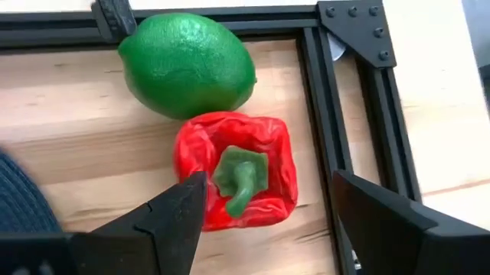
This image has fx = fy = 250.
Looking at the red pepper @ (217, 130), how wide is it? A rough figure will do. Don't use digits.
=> Six centimetres
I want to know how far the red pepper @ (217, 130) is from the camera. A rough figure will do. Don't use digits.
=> Thirteen centimetres
